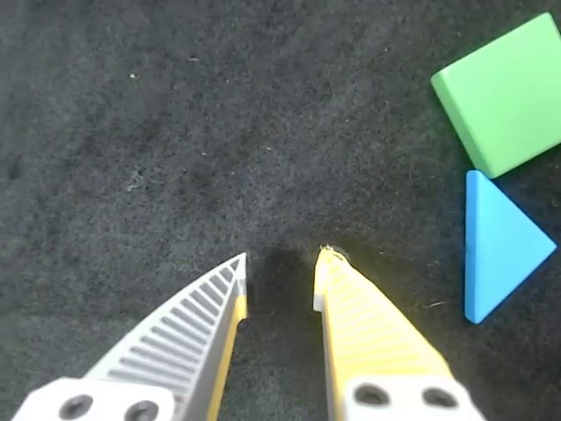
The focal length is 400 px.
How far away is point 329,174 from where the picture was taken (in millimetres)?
127

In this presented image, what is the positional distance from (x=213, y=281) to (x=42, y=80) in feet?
0.278

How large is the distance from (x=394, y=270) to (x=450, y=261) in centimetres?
1.8

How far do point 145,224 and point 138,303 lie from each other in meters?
0.028

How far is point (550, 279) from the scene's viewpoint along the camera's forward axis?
5.01 inches

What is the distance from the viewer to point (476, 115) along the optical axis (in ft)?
0.373

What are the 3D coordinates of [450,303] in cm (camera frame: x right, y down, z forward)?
(5.8, 3.2, 13.0)

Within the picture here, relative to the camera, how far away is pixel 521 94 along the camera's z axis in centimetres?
11.2

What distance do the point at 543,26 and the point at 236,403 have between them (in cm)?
14.9

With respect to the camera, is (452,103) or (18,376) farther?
(18,376)

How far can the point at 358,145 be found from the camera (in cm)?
12.5

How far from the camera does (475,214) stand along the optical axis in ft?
0.394

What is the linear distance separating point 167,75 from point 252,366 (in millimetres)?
99

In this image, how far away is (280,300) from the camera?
0.133 meters

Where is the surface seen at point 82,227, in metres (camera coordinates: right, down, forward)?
(-0.062, 0.007, 0.133)

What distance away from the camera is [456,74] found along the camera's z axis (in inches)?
4.46

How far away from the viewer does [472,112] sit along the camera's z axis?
4.48 inches

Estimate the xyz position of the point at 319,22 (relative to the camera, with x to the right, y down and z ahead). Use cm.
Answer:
(1.5, -5.5, 12.1)

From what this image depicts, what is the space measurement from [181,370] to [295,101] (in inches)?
3.26
